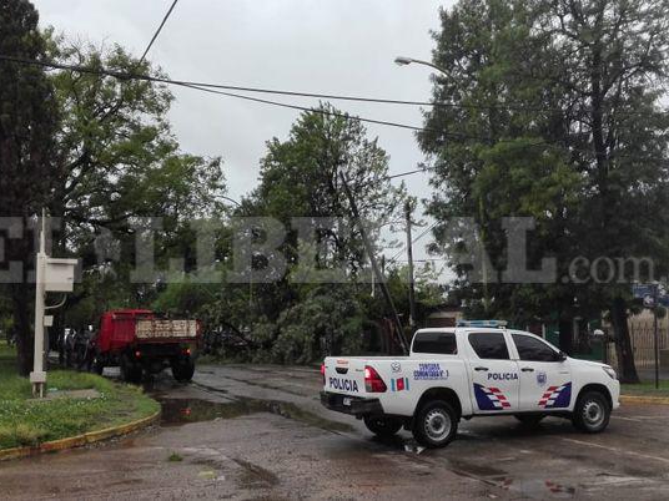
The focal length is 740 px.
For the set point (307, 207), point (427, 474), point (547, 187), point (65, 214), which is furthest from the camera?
point (307, 207)

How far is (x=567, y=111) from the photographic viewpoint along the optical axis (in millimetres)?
21128

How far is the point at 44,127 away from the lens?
20957 mm

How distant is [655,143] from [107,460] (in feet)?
54.4

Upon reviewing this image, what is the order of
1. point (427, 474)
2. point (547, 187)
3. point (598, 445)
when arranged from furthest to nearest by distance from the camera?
point (547, 187) → point (598, 445) → point (427, 474)

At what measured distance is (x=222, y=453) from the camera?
33.8ft

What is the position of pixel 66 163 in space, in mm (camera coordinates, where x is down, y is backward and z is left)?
(-2944, -25179, 9089)

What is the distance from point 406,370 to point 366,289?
24160 mm

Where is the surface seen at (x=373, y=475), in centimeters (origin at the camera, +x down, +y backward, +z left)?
(264, -868, -46)

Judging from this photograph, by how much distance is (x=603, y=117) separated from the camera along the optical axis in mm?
20952

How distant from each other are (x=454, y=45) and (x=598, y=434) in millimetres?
22159

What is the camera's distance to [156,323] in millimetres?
22539

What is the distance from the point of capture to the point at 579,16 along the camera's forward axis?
20565 mm

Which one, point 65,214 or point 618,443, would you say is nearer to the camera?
point 618,443

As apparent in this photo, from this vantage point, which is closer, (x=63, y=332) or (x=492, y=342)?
(x=492, y=342)

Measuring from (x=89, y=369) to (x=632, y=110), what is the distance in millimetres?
20340

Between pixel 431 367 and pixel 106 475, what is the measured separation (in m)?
4.54

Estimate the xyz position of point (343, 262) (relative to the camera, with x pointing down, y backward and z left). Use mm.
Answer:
(552, -34342, -435)

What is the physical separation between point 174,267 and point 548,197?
17.7m

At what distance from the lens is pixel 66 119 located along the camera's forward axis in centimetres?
2726

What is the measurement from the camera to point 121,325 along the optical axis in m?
22.7

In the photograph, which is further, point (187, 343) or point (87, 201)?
point (87, 201)

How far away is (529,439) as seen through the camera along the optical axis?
11.4 meters
